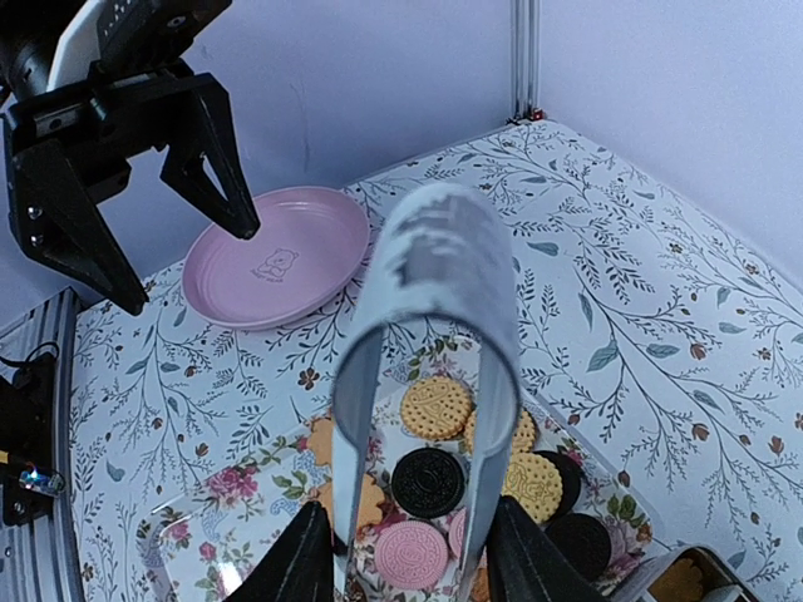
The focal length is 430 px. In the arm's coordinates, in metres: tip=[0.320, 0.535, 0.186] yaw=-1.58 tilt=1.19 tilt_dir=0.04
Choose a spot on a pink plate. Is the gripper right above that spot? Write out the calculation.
Pink plate: at (303, 226)
Spot straight below the gripper: (443, 577)
Offset right in the picture ≈ -0.126 m
Offset up in the picture ≈ 0.339 m
Picture right, in the arm's axes = (cos(yaw), sin(yaw)) = (cos(-1.58), sin(-1.58)) = (-0.009, -1.000)
Picture up, in the arm's axes = (-sin(yaw), cos(yaw)) = (1.000, -0.009)
Move = offset right × picture right + offset up × picture up = -0.126 × (-0.009, -1.000) + 0.339 × (1.000, -0.009) = (0.340, 0.123) m
New position = tip + move = (0.320, 0.535) + (0.340, 0.123) = (0.660, 0.658) m
Length of the move = √(0.340² + 0.123²) = 0.362 m
Lined up (within 0.02 m)? 0.362 ≥ 0.02, so no
